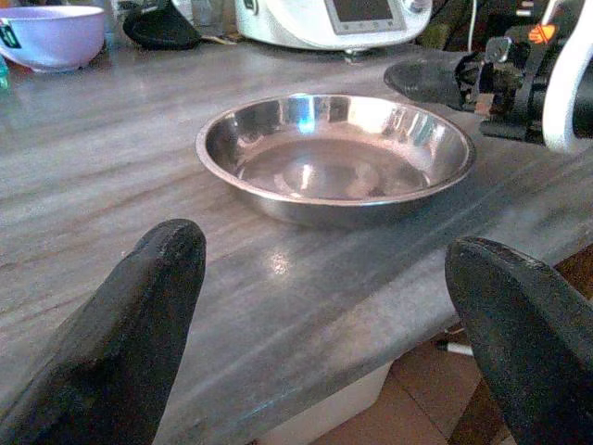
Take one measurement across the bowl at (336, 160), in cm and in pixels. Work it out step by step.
True span ≈ 13.4 cm
Endpoints: (201, 160), (473, 160)
Span in the image = 473 - 201 = 272 px
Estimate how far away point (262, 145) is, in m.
0.262
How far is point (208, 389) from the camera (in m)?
0.118
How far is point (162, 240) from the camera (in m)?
0.084
